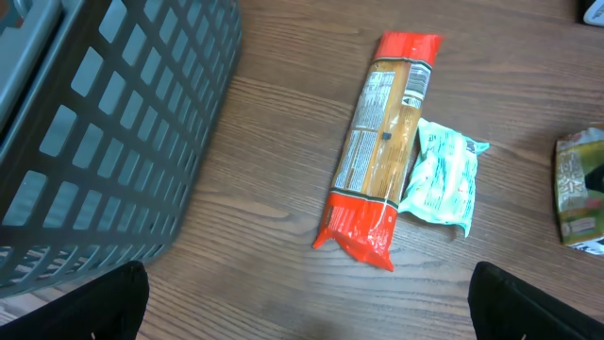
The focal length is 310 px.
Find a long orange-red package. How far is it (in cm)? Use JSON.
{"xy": [363, 199], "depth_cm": 33.3}
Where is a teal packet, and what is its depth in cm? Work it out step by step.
Pixel: (441, 189)
Endpoints: (413, 170), (474, 184)
Span in the image = sqrt((474 - 413)**2 + (184 - 170)**2) = 63 px
True span ~ 6.6 cm
Depth = focal length * true span / span in the image = 310 * 6.6 / 63 = 32.5 cm
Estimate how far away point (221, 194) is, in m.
0.383
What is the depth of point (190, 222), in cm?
37.5
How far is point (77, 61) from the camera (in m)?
0.150
